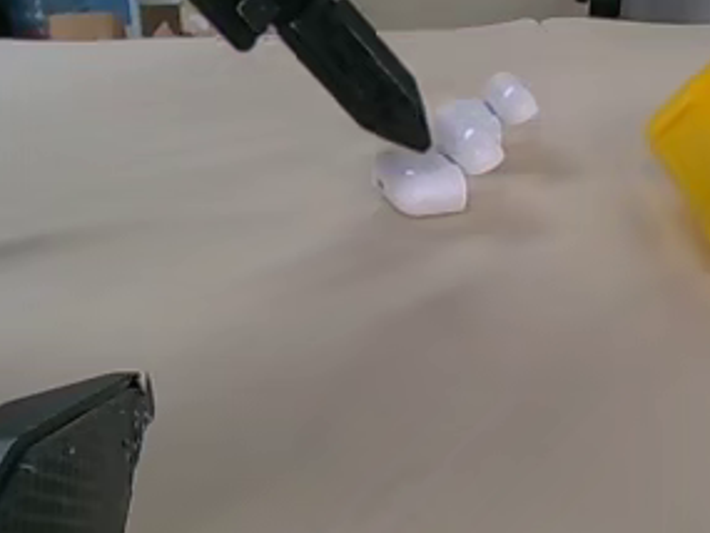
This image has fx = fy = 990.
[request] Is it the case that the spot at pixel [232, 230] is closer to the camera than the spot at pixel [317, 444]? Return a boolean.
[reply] false
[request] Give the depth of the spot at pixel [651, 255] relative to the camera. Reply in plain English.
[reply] Its depth is about 0.415 meters.
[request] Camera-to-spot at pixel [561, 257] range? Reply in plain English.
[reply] It's roughly 0.411 meters from the lens.
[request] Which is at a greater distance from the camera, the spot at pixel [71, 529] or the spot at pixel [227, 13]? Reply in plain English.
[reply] That would be the spot at pixel [227, 13].
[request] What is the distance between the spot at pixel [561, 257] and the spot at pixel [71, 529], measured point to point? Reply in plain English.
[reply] 0.350 meters
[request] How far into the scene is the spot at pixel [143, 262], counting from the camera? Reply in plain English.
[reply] Depth: 0.403 meters.
